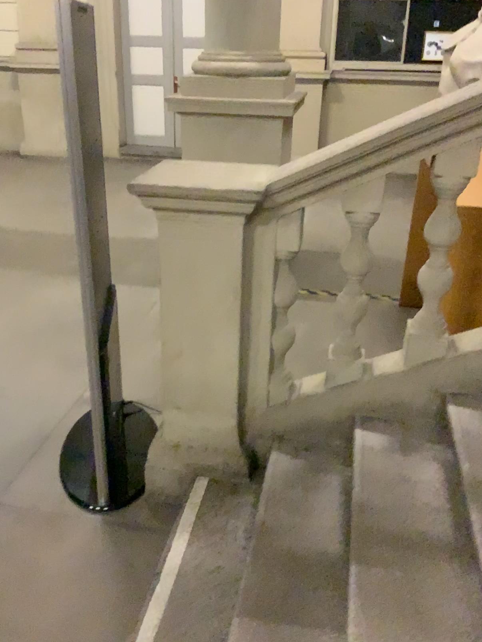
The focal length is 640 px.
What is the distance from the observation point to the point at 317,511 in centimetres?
208

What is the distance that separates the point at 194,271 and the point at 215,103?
97.9 inches

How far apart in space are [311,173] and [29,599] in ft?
5.52

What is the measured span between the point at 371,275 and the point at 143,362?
2.13 meters

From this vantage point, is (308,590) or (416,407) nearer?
(308,590)

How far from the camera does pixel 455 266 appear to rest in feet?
9.19

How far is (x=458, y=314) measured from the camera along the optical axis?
9.45 ft

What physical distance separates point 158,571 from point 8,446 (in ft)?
3.46

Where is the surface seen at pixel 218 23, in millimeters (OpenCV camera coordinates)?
(-152, -1998, 4267)

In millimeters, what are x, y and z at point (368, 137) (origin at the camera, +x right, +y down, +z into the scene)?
(396, -572, 1991)

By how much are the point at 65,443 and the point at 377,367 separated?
55.7 inches

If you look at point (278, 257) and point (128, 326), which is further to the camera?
point (128, 326)

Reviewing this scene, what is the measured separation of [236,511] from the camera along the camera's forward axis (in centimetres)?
231

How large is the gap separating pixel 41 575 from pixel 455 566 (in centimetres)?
136

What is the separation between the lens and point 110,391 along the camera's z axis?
2445 millimetres

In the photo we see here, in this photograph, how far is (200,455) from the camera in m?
2.51

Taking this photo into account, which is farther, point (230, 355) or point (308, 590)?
point (230, 355)

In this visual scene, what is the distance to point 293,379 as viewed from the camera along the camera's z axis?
2499 mm

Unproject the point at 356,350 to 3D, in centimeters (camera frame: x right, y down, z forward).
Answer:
(66, 16, 366)

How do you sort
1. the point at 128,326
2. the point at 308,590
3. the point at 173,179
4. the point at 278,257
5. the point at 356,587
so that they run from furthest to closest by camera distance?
the point at 128,326 → the point at 278,257 → the point at 173,179 → the point at 308,590 → the point at 356,587

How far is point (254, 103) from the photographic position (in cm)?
428

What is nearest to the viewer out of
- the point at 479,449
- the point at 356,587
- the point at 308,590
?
the point at 356,587

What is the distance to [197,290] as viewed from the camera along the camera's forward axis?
7.35 ft
